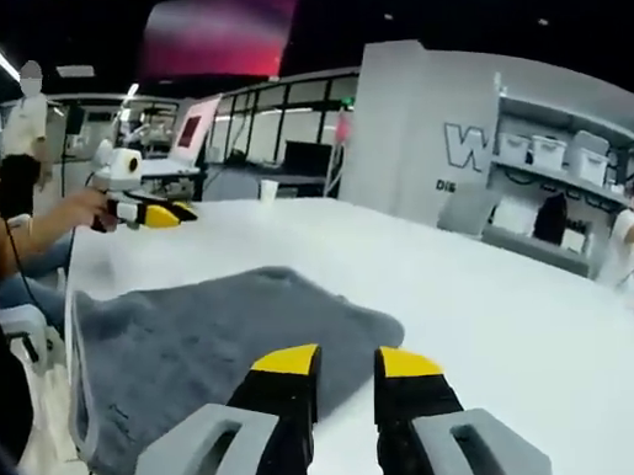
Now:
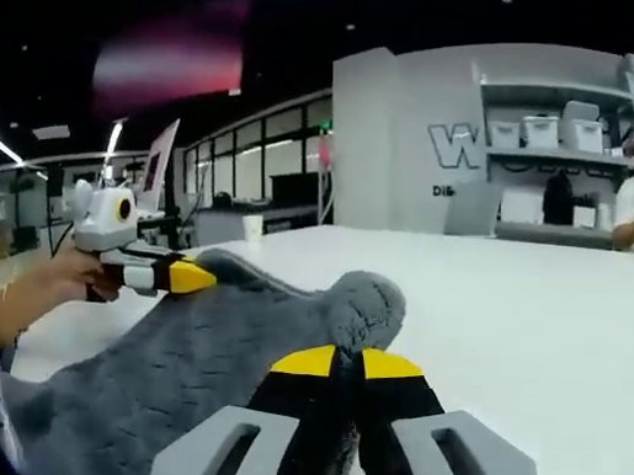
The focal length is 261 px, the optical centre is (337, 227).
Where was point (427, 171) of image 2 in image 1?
[435, 165]
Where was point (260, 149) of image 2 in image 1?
[280, 112]
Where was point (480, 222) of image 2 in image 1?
[472, 221]
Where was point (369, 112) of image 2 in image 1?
[391, 99]
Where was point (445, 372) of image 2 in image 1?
[388, 311]
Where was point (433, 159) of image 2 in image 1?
[443, 155]
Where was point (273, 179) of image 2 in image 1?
[288, 144]
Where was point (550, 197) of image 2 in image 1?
[544, 215]
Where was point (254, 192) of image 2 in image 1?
[267, 153]
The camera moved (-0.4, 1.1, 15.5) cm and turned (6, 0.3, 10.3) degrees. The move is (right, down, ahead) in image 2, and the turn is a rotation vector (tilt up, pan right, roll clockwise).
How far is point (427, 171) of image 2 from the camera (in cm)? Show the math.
In image 1: (435, 165)
Lens distortion: too large to triangulate
Estimated depth ≈ 260.6 cm
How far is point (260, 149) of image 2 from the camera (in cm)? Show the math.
In image 1: (280, 112)
Lens distortion: too large to triangulate
Estimated depth ≈ 456.0 cm
